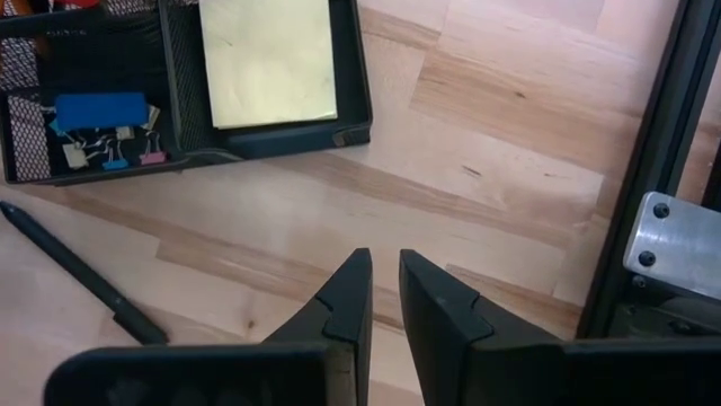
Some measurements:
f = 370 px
If someone said the dark pen at (128, 317) is to the right of the straight dark rod at (679, 91) in this photo, would they be right? Answer in JSON.
Answer:
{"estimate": "no"}
With y growing downward, would a filter keeping objects whose y is smaller than the y of the dark pen at (128, 317) keep the straight dark rod at (679, 91)? Answer in JSON.
Answer:
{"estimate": "yes"}
If the dark pen at (128, 317) were moved to the opposite side of the gripper, would it then be to the left of the gripper from the camera's view? Answer in JSON.
Answer:
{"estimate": "no"}
